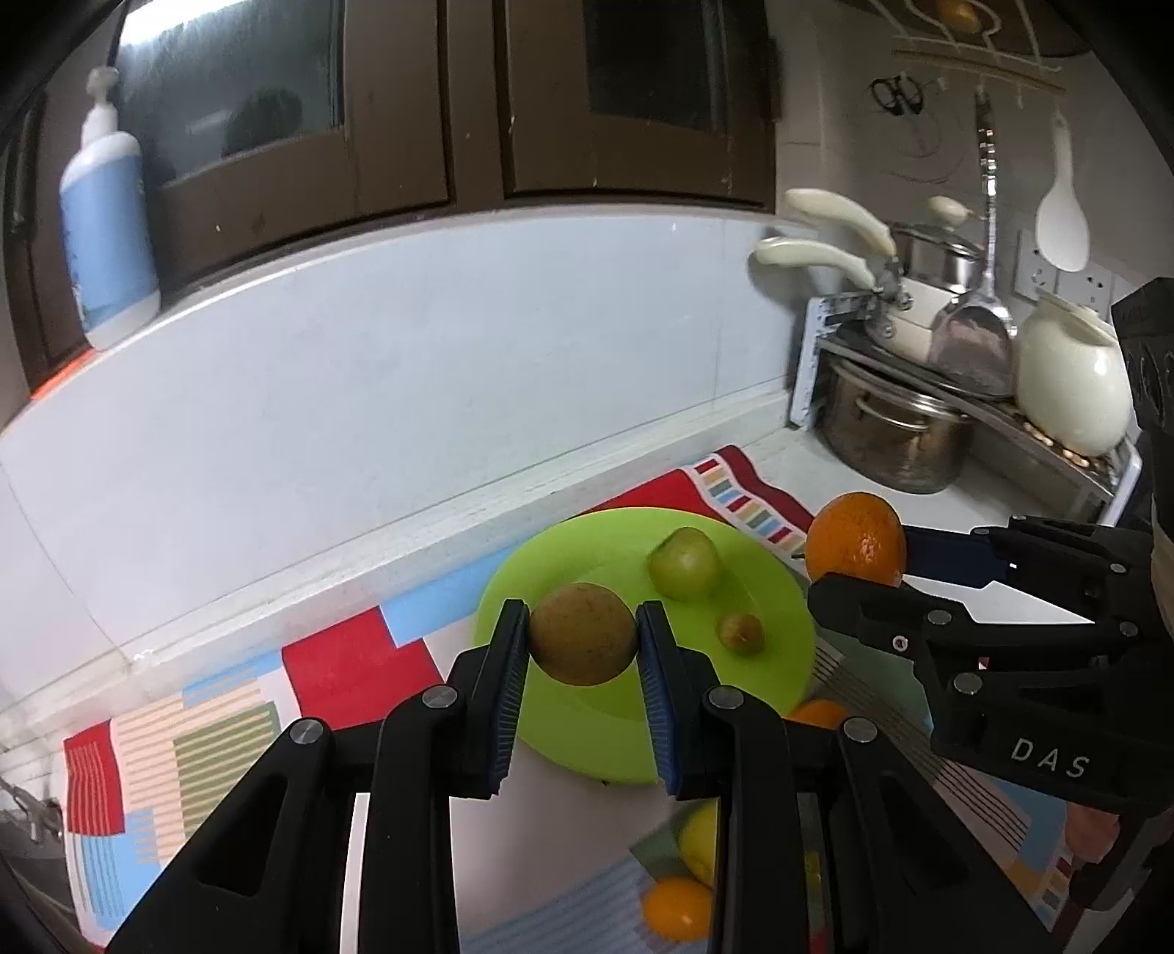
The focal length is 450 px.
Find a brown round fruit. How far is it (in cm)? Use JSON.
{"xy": [585, 636], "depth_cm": 10.4}
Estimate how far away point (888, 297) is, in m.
0.353
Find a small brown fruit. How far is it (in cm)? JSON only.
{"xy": [741, 632], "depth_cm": 25.6}
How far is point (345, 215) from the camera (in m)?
0.233
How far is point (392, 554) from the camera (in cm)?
30.0
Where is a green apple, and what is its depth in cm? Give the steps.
Pixel: (686, 562)
Opposite edges: (657, 591), (714, 544)
Size in the image = sqrt((714 - 657)^2 + (591 - 544)^2) = 74 px
Real size ≈ 4.9 cm
Depth = focal length * real size / size in the image = 450 * 4.9 / 74 = 29.8 cm
